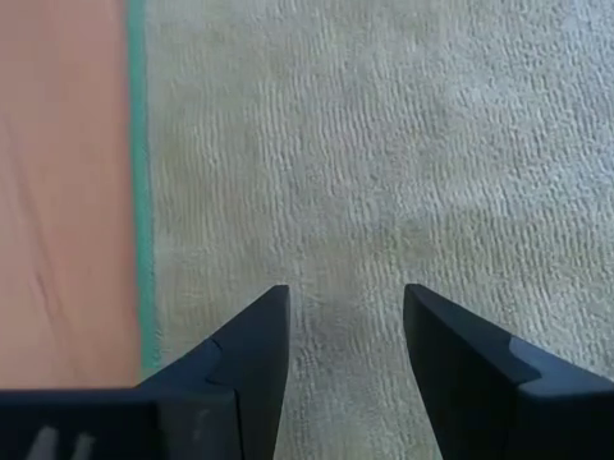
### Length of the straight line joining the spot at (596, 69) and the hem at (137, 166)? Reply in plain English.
From the spot at (596, 69) to the hem at (137, 166) it is 153 mm.

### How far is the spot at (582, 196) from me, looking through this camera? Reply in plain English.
The spot at (582, 196) appears at a camera distance of 126 mm.

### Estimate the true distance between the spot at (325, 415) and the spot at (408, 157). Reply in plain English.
The distance from the spot at (325, 415) to the spot at (408, 157) is 82 mm.

